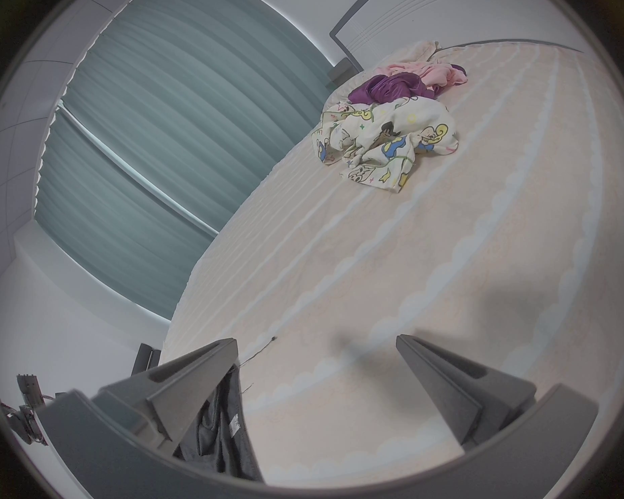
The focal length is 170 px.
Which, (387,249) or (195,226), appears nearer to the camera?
(387,249)

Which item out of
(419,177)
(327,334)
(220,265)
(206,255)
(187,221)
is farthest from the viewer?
(187,221)

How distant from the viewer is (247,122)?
1.144 meters

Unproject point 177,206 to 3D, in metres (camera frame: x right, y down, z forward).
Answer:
(-1.181, -0.383, 1.286)

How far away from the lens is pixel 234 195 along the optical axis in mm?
1403

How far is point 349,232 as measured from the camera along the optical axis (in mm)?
207

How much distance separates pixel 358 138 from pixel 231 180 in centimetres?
138.3

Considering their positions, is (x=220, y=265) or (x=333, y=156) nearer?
(x=333, y=156)

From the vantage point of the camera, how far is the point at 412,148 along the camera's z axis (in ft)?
0.541

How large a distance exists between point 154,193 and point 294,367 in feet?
5.876

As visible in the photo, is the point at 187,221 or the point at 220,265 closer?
the point at 220,265

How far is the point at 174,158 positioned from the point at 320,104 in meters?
1.297

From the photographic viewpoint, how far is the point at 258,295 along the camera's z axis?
27.4cm

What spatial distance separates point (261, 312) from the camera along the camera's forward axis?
0.793 feet

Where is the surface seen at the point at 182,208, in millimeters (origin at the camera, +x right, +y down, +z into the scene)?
(-1146, -370, 1312)

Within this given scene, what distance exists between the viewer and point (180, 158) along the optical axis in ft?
3.659

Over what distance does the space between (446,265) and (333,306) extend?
0.104m

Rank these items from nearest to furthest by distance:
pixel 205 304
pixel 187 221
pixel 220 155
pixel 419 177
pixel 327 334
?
pixel 327 334
pixel 419 177
pixel 205 304
pixel 220 155
pixel 187 221

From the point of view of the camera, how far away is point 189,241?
58.64 inches

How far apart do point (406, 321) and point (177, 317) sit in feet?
3.658

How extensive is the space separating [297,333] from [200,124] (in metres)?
1.612

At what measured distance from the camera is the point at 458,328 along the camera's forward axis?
82 millimetres

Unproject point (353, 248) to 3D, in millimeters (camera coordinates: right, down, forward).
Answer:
(45, -1, 188)
